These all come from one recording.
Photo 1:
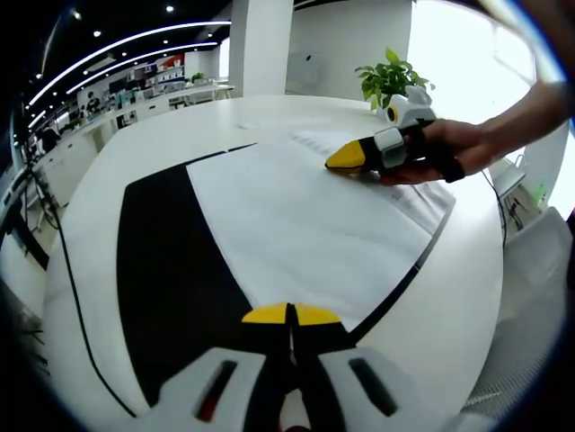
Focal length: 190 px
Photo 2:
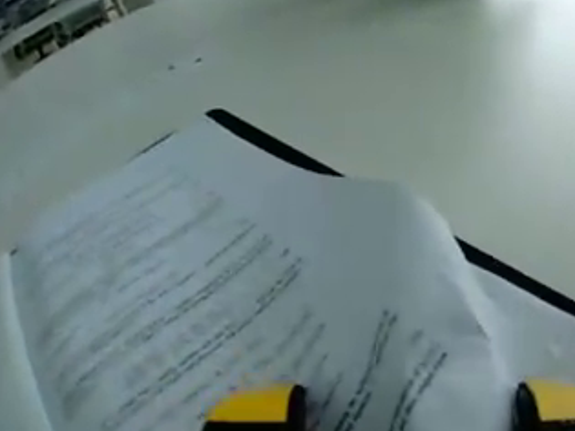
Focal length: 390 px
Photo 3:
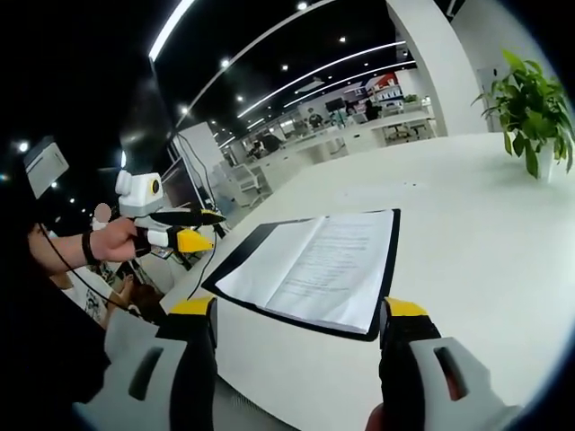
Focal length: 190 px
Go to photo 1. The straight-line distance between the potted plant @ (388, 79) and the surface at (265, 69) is 232.6 centimeters.
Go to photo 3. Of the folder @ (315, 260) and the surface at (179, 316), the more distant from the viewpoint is the folder @ (315, 260).
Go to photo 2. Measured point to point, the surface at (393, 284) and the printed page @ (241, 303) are 6.3 centimeters apart.
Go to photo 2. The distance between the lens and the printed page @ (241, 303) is 15.8 centimeters.
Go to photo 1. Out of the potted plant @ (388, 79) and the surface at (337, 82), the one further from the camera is the surface at (337, 82).
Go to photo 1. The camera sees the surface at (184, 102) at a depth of 330.8 centimeters.
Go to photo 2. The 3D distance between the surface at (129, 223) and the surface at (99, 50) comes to 54.0 centimeters.
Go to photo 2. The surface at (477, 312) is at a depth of 12.4 centimeters.
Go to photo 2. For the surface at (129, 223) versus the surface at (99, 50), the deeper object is the surface at (99, 50).
